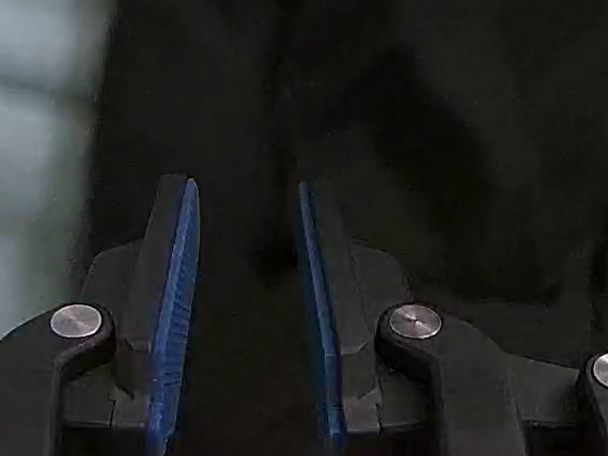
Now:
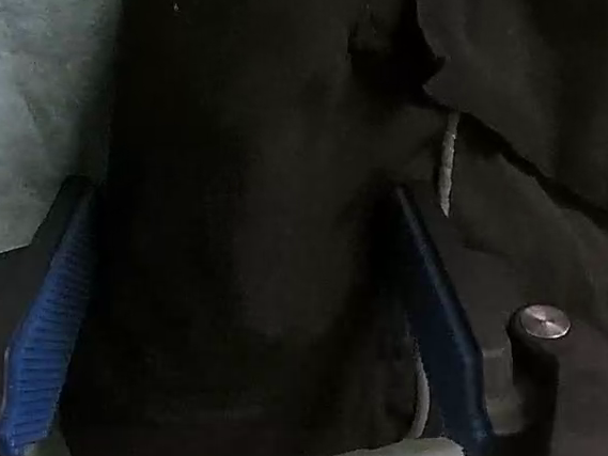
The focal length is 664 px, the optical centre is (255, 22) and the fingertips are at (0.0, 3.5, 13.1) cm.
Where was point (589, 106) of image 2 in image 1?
[473, 226]
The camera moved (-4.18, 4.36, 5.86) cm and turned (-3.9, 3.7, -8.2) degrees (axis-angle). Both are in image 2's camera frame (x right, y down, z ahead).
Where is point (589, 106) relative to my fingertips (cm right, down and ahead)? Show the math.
Match in image 1: (473, 226)
Lens distortion: too large to triangulate
Estimated depth ≈ 17.3 cm
Right of the camera ≈ 9.6 cm
Down from the camera ≈ 2.4 cm
Offset = (right, down, depth) − fingertips = (9.6, 2.4, 17.3) − (0.0, 3.5, 13.1) = (9.6, -1.1, 4.2) cm
Between the fingers? no
